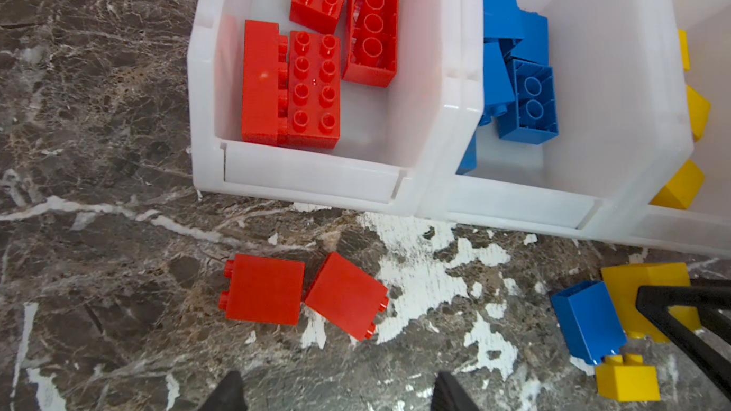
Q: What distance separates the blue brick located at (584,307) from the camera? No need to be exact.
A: 23 cm.
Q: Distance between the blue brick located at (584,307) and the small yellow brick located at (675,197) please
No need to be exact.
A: 9 cm.
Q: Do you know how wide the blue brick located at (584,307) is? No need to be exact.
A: 4 cm.
